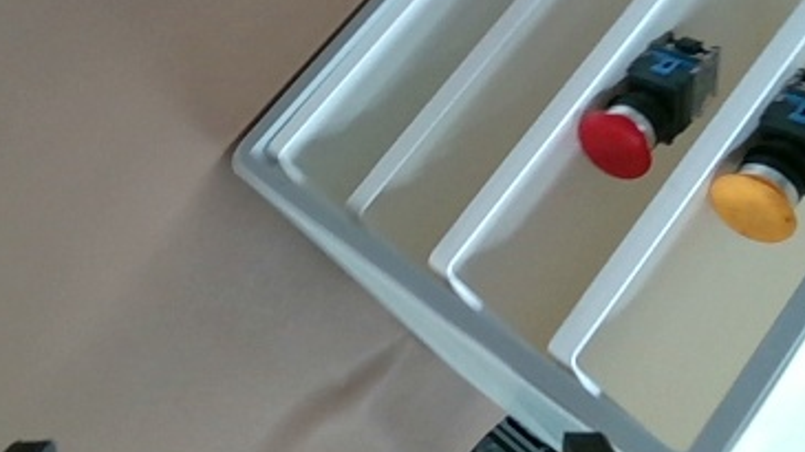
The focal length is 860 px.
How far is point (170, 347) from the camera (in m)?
0.51
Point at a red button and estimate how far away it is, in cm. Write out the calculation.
Position in the image: (614, 144)
Opposite edges: (585, 113), (644, 172)
Size in the image = √((644 - 585)² + (172 - 113)²) = 83 px
Real size ≈ 3.8 cm
Distance from the camera = focal length · real size / size in the image = 860 · 3.8 / 83 = 39.4 cm
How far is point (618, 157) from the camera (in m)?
0.39
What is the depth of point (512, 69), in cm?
45.2
